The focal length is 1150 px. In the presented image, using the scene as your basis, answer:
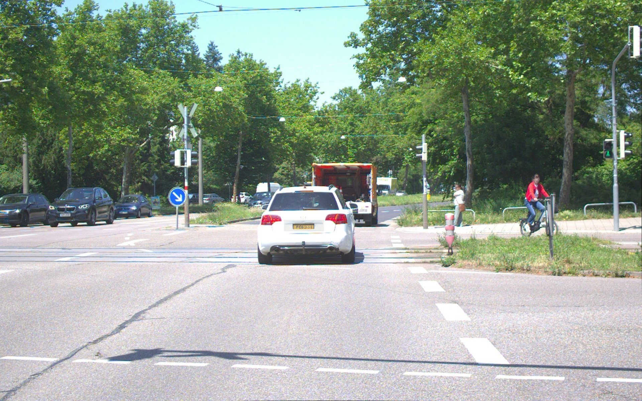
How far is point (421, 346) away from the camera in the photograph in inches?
401

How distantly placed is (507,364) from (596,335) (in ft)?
6.13

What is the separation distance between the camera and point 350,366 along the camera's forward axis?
366 inches

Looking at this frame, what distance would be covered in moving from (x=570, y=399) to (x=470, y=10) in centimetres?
4315

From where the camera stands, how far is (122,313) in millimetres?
12890

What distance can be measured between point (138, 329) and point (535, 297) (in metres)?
5.14

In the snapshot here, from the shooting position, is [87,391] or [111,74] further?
[111,74]

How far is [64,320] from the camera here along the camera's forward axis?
12.3 meters

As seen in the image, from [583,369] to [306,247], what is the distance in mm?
10869

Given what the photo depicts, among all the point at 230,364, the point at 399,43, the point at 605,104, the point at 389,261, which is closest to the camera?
the point at 230,364

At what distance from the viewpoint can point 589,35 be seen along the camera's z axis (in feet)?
132

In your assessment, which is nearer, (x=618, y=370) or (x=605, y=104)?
(x=618, y=370)

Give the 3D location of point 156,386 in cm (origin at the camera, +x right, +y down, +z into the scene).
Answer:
(-121, 140, 853)

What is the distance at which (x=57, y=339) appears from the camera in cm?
1077

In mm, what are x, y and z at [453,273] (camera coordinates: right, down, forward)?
(2085, 1187, 17776)

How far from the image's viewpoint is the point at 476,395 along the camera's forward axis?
26.2 feet

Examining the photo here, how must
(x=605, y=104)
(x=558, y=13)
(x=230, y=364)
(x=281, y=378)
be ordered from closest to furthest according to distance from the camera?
1. (x=281, y=378)
2. (x=230, y=364)
3. (x=558, y=13)
4. (x=605, y=104)

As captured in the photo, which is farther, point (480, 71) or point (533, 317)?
point (480, 71)

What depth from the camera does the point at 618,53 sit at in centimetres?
4104

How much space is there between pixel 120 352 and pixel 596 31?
33.8 meters

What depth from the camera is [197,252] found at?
82.3 ft

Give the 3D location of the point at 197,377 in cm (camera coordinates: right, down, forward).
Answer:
(-92, 136, 868)

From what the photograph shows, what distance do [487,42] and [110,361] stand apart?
1550 inches
